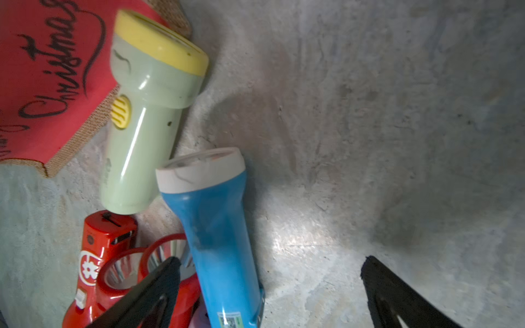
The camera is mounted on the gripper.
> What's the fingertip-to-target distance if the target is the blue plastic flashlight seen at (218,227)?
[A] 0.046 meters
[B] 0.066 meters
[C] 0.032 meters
C
